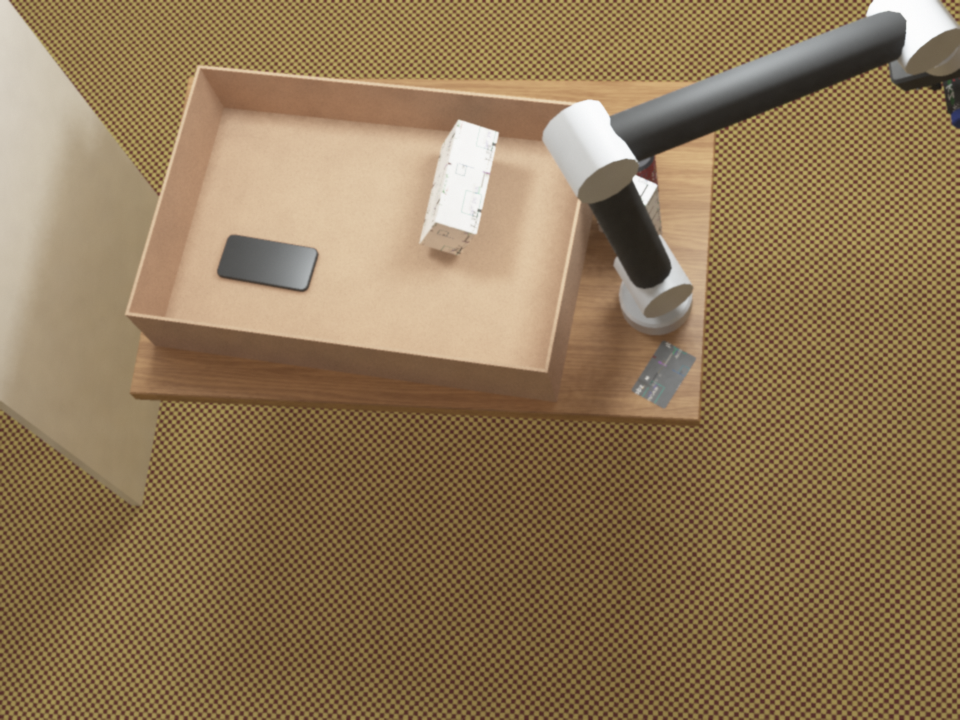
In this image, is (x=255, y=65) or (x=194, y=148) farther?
(x=255, y=65)

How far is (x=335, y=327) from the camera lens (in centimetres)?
223.7

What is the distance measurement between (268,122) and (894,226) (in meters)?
1.178

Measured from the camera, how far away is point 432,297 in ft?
7.318

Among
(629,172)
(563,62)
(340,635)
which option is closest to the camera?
(629,172)

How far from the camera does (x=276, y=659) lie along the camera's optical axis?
272.9 cm

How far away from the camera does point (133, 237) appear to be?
278.2cm

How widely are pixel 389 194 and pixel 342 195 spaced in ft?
0.234

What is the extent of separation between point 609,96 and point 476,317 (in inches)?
15.58

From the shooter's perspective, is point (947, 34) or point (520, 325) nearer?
point (947, 34)

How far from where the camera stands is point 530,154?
2.288 m

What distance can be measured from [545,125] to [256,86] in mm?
436

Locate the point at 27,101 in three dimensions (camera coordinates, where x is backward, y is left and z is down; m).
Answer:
(-2.365, 0.687, -0.393)

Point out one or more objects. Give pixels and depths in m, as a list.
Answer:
- phone [268, 263]: 2.281 m
- card [663, 374]: 2.139 m

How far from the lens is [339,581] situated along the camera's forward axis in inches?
108.72

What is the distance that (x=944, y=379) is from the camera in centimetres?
272.2

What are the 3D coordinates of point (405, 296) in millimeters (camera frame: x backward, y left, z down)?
(-2238, 107, -91)

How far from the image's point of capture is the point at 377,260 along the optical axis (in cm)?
226.5
